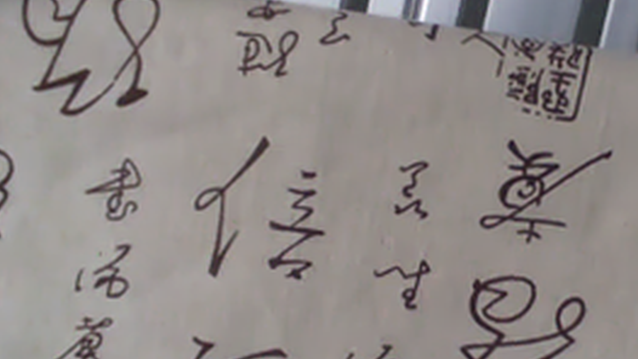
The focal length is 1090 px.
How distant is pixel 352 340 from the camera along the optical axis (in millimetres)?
372

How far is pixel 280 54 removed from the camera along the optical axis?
0.36 m

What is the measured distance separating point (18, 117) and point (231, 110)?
72 mm

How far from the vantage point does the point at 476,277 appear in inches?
14.28

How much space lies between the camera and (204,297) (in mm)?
381

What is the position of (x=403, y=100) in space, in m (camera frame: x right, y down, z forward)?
(0.028, -0.026, 0.358)

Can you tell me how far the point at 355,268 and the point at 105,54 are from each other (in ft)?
0.35

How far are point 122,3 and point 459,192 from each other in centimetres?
12.4

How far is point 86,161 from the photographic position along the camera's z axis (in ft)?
1.26

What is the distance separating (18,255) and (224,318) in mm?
73

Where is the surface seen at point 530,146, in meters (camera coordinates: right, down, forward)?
(0.068, -0.011, 0.353)

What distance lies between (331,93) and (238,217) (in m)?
0.05

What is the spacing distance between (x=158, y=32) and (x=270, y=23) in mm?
36

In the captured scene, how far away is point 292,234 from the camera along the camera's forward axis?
0.37 meters

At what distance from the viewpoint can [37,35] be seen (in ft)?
1.24

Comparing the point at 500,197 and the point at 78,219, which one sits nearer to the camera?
the point at 500,197

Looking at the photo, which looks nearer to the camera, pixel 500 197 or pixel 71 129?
pixel 500 197

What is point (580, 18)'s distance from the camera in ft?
1.19

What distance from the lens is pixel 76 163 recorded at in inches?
15.15

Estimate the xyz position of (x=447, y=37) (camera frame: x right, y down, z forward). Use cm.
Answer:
(4.1, -4.6, 35.3)
